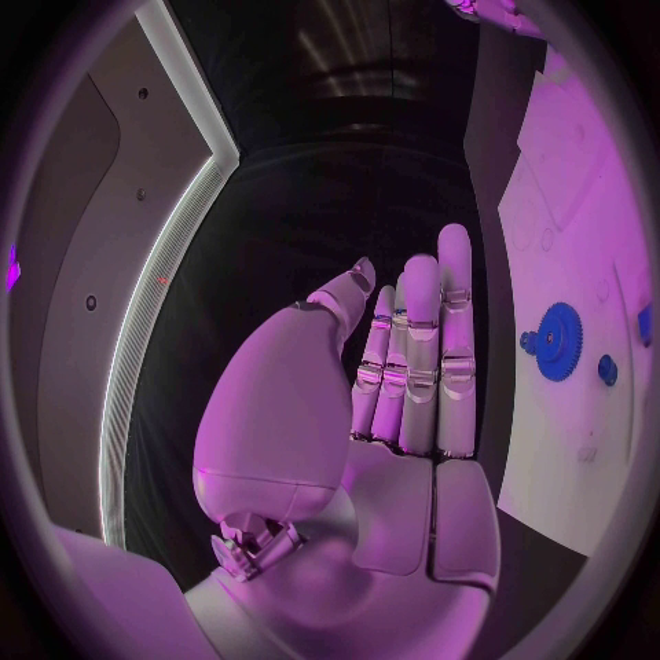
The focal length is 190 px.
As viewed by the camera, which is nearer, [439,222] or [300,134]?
[439,222]

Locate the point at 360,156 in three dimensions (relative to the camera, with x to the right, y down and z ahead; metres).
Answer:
(0.158, -0.797, 0.882)

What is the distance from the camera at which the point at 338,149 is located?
951 mm

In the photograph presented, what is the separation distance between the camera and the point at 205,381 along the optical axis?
75.1 centimetres

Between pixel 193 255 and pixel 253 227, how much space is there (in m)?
0.55

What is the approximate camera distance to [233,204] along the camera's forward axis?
1.10 m

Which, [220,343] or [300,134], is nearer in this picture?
[220,343]

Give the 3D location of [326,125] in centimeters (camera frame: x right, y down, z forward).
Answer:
(-4.4, -111.3, 97.7)

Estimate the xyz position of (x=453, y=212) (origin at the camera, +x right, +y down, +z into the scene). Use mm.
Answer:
(519, -413, 652)

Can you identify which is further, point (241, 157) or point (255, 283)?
point (241, 157)

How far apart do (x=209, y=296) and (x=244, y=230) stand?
36.2 cm

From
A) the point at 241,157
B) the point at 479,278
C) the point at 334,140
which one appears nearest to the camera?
the point at 479,278

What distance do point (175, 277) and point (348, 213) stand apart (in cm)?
125.1

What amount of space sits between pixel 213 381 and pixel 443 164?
1.41 metres

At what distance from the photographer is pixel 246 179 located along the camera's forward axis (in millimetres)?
1158

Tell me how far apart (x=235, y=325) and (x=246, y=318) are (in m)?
0.06

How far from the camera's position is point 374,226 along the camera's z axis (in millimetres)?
731

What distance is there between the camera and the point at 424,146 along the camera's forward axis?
79.4 cm

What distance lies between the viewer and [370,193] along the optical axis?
788mm

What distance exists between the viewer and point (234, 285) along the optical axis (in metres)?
0.86

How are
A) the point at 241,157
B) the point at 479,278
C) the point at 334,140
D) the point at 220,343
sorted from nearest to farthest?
the point at 479,278 < the point at 220,343 < the point at 334,140 < the point at 241,157

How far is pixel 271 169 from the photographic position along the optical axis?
1.09 meters

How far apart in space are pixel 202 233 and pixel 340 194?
40.55 inches
